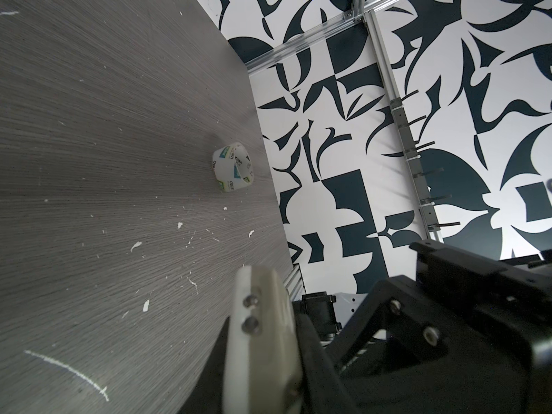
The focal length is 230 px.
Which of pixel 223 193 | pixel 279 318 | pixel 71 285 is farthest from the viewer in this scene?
pixel 223 193

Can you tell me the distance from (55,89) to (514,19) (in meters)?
1.09

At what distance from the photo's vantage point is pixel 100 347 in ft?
0.64

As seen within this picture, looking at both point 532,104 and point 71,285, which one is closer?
point 71,285

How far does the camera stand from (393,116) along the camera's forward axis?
751mm

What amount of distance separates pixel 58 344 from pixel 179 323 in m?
0.13

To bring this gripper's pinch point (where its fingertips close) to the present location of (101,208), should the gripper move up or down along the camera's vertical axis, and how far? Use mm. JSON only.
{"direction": "up", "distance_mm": 46}

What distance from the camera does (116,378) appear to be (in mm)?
202

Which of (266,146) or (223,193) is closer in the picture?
(223,193)

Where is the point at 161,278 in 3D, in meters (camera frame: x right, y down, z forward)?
(-0.136, 0.079, 0.270)

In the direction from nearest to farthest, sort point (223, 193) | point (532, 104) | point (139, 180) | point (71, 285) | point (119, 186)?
1. point (71, 285)
2. point (119, 186)
3. point (139, 180)
4. point (223, 193)
5. point (532, 104)

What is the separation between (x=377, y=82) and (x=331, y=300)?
674mm

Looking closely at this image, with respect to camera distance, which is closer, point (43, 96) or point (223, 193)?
point (43, 96)

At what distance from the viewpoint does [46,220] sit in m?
0.17

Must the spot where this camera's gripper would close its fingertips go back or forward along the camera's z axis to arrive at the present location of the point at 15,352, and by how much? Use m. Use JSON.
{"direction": "forward", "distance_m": 0.052}

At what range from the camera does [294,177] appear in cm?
86.2

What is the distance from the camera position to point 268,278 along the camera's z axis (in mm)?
81

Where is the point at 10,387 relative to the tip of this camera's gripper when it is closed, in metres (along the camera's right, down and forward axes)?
(-0.163, 0.059, 0.047)

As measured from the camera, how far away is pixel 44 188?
177mm

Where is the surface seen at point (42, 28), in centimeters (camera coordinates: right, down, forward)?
(-21.7, -15.5, 19.8)

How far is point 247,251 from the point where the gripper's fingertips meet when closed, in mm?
415

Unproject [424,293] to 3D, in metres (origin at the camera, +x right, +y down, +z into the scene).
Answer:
(0.077, 0.042, 0.126)

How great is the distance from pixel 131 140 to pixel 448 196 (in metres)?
0.82

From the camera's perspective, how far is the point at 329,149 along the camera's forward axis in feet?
2.71

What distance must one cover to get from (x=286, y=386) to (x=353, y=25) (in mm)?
1003

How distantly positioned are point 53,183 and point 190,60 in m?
0.38

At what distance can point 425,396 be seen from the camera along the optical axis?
8.7 cm
